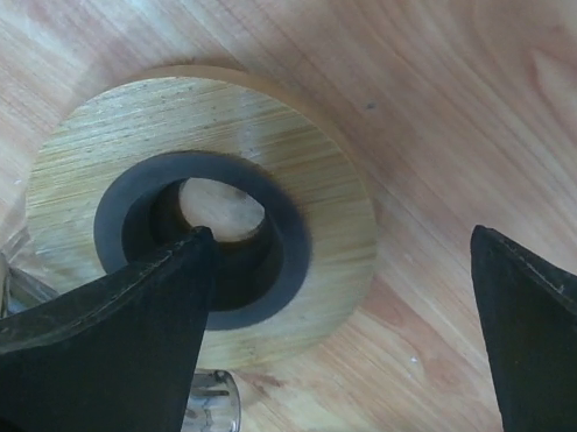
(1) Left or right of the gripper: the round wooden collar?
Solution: left
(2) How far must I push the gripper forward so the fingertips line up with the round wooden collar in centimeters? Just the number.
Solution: 1.1
